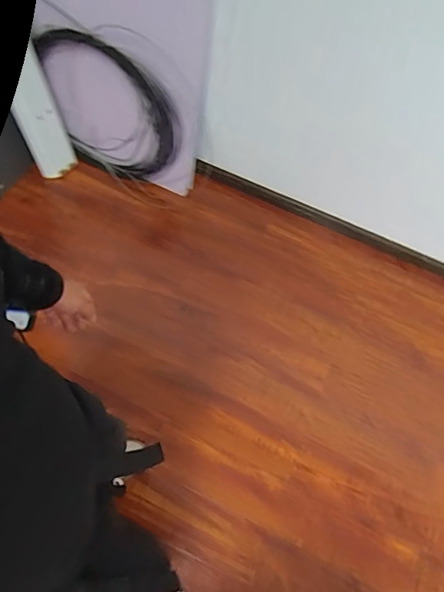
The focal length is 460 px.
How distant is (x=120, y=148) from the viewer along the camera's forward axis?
157.3cm

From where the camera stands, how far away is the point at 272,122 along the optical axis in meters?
1.633

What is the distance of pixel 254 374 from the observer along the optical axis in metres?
1.398

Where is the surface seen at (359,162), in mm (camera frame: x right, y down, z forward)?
(459, -446, 1527)

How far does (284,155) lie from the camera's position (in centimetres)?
169.5

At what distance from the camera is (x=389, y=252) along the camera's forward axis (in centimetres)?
158.0

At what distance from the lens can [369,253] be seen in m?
1.587

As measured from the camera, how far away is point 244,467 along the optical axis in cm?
126.6

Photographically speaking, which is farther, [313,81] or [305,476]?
[313,81]

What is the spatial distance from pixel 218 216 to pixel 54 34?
740 millimetres

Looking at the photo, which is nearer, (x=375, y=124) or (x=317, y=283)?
(x=375, y=124)

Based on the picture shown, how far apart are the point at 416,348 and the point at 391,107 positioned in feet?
2.422

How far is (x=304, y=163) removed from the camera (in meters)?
1.665

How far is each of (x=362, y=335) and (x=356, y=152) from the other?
0.600 meters

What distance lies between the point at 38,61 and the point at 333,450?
1.491m

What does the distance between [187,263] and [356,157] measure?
66.3 cm

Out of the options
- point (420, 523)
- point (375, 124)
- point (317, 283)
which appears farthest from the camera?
point (317, 283)

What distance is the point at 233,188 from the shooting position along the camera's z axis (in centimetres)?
164.4

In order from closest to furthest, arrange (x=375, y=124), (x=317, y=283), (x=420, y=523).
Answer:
(x=420, y=523)
(x=375, y=124)
(x=317, y=283)

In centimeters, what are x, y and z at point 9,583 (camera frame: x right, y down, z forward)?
(-15.1, 20.5, 32.5)

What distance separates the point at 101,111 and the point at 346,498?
1.398 metres

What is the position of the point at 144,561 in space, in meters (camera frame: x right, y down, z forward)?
(-0.114, 0.392, 0.674)

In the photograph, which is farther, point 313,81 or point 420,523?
point 313,81
